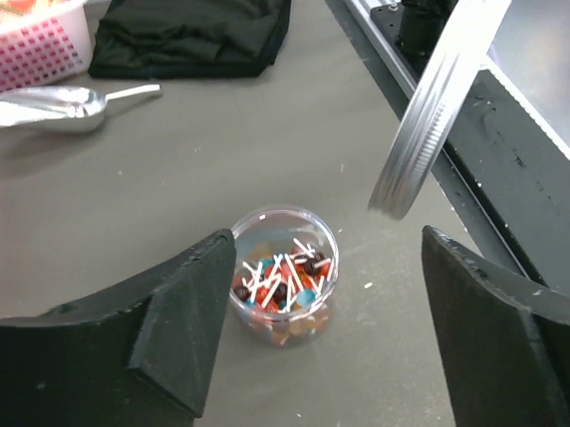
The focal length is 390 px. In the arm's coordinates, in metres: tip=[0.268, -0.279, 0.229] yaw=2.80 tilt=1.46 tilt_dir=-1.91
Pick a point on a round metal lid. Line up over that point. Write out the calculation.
Round metal lid: pixel (465, 39)
Going straight down, the gripper lands at: (333, 352)
Error right in the picture ≈ 0.042 m
Error up in the picture ≈ 0.033 m
Picture right, in the arm's axes = (cos(yaw), sin(yaw)) = (cos(2.80), sin(2.80)) = (-0.942, 0.335)
Picture up, in the arm's axes = (-sin(yaw), cos(yaw)) = (-0.335, -0.942)
Move = error right × picture right + error up × picture up = 0.042 × (-0.942, 0.335) + 0.033 × (-0.335, -0.942) = (-0.051, -0.017) m
New position = tip + move = (0.268, -0.279) + (-0.051, -0.017) = (0.217, -0.296) m
Length of the move = √((-0.051)² + (-0.017)²) = 0.054 m
Lined up to begin with (within 0.02 m)? 0.054 ≥ 0.02, so no
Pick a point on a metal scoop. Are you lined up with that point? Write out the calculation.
Metal scoop: pixel (63, 108)
Going straight down, the gripper lands at: (333, 352)
Error right in the picture ≈ -0.296 m
Error up in the picture ≈ 0.239 m
Picture right, in the arm's axes = (cos(yaw), sin(yaw)) = (cos(2.80), sin(2.80)) = (-0.942, 0.335)
Picture up, in the arm's axes = (-sin(yaw), cos(yaw)) = (-0.335, -0.942)
Move = error right × picture right + error up × picture up = -0.296 × (-0.942, 0.335) + 0.239 × (-0.335, -0.942) = (0.199, -0.324) m
New position = tip + move = (0.268, -0.279) + (0.199, -0.324) = (0.467, -0.603) m
Length of the move = √(0.199² + (-0.324)²) = 0.380 m
Lined up (within 0.02 m)? 0.380 ≥ 0.02, so no
